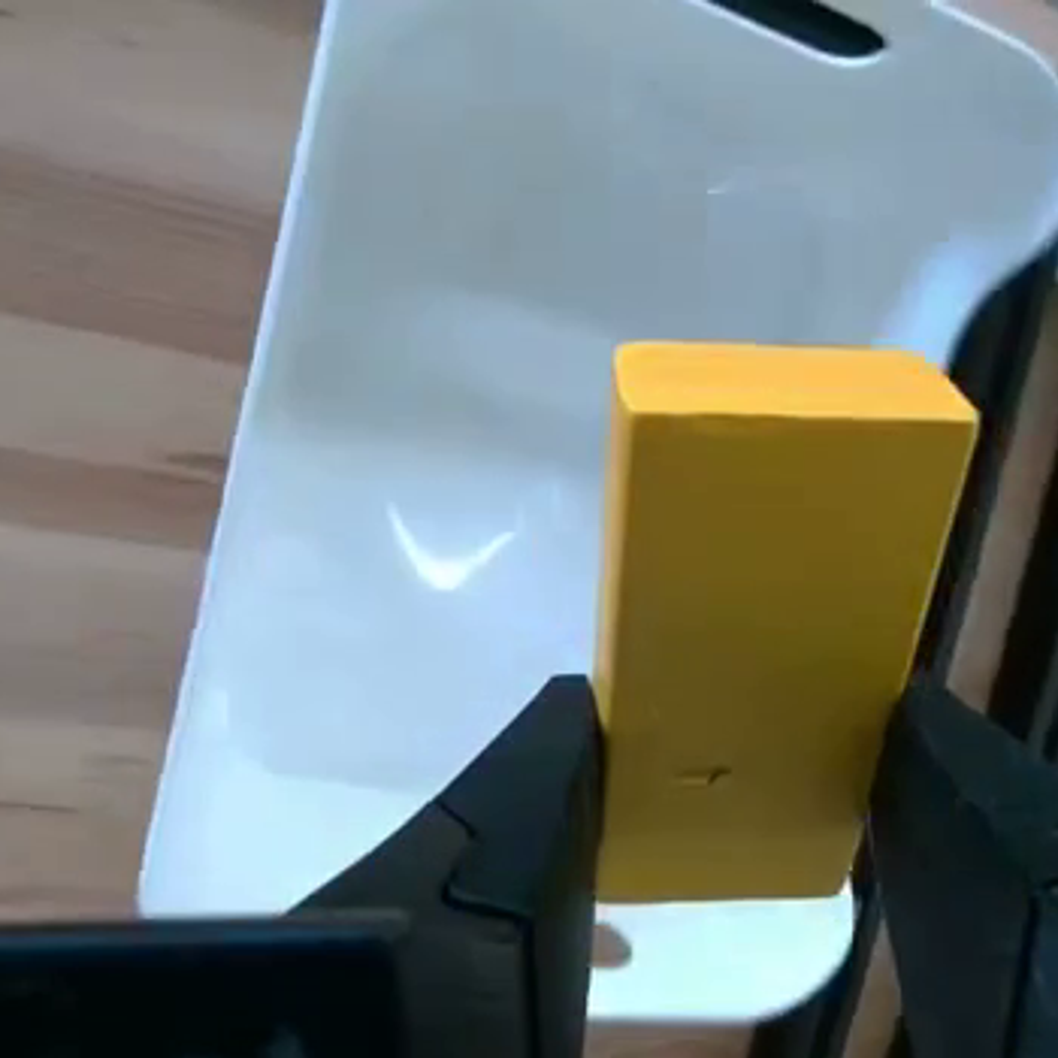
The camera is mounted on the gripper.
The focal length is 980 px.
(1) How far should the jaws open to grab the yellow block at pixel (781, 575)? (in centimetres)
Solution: 2.9 centimeters
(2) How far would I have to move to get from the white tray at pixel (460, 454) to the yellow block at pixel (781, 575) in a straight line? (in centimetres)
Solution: 16.8 centimeters
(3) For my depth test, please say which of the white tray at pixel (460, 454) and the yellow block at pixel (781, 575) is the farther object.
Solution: the white tray
